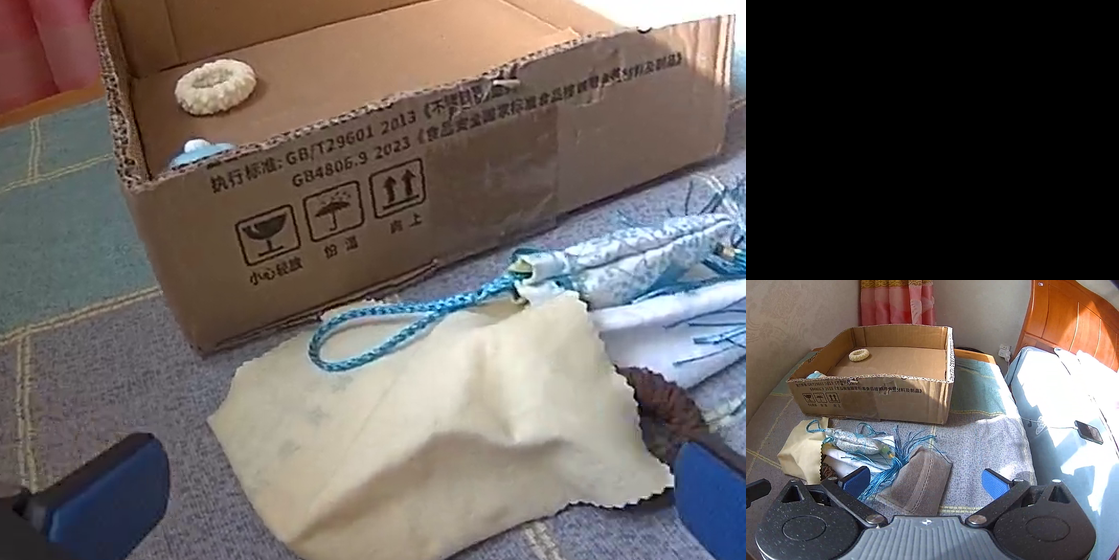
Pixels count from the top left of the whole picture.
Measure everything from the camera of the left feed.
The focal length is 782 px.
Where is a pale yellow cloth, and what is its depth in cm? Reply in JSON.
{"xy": [431, 454], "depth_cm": 20.2}
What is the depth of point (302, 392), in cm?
24.5
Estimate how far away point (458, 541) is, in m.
0.206
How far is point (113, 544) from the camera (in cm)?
10.7
